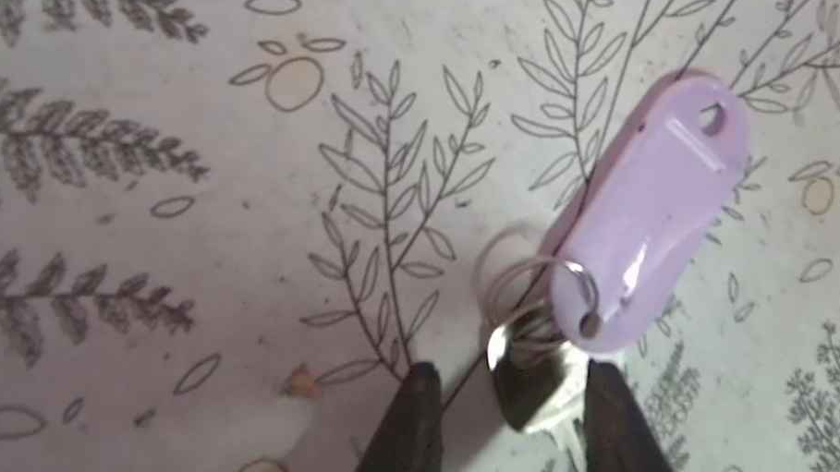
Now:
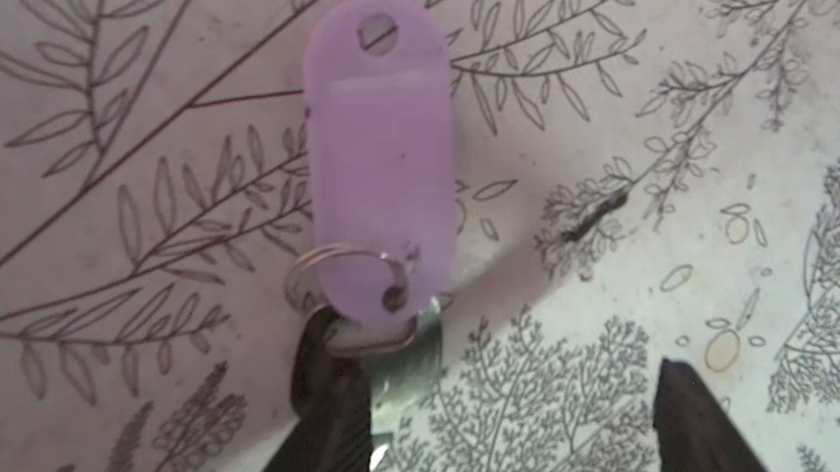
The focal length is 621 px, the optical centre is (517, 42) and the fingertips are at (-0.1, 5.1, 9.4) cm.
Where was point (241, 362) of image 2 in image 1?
[693, 340]
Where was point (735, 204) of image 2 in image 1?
out of view
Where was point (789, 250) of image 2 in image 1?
out of view
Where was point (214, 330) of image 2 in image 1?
[672, 315]
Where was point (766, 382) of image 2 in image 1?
out of view
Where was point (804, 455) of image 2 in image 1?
out of view
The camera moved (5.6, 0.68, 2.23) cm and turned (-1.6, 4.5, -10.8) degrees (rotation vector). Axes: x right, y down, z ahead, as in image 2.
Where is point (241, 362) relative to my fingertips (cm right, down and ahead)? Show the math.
Match in image 1: (693, 340)
Lens distortion: small
Without the rotation = (693, 340) rotated by (1.6, -4.5, 10.8) degrees = (584, 337)
Parallax in x = 584 - 241 = 343 px
Pixels from centre = 584 - 517 = 67 px
Depth = (focal length × move right - pixels from centre × move ahead) / parallax = (621 × 5.6 - 67 × 2.23) / 343 = (3477.6 - 149.41) / 343 = 3328.19 / 343 = 9.7 cm
Right of the camera ≈ -4.3 cm
Down from the camera ≈ 4.7 cm
Offset = (right, down, depth) - fingertips = (-4.3, 4.7, 9.7) - (-0.1, 5.1, 9.4) = (-4.2, -0.4, 0.3) cm
Between the fingers? maybe
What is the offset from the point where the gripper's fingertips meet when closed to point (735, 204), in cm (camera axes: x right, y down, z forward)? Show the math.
Match in image 1: out of view, so can't triangulate
Depth ≈ 12.9 cm
Right of the camera ≈ 4.5 cm
Down from the camera ≈ 3.2 cm
Offset = (right, down, depth) - fingertips = (4.5, 3.2, 12.9) - (-0.1, 5.1, 9.4) = (4.6, -1.9, 3.5) cm
Between the fingers? no
